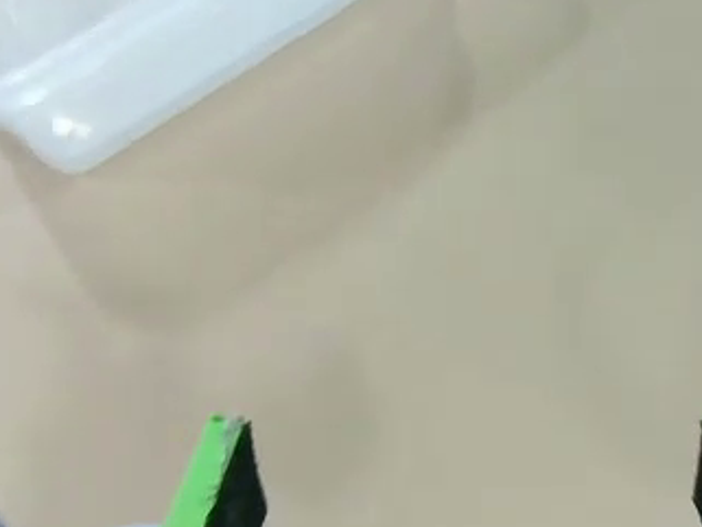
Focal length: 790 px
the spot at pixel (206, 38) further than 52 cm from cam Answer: No.
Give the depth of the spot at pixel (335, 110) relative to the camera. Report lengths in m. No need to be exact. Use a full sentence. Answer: The spot at pixel (335, 110) has a depth from the camera of 0.44 m.
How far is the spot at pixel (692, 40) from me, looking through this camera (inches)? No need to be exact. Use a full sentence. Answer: The spot at pixel (692, 40) lies at roughly 18 in from the camera.
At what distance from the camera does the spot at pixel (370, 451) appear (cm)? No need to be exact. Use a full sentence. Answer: The range from the camera to the spot at pixel (370, 451) is 38 cm.
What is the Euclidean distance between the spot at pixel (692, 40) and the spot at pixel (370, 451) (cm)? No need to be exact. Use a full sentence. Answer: Between the spot at pixel (692, 40) and the spot at pixel (370, 451), the distance is 32 cm.
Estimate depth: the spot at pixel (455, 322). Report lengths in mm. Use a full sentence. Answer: Seen from the camera, the spot at pixel (455, 322) lies at a depth of 396 mm.
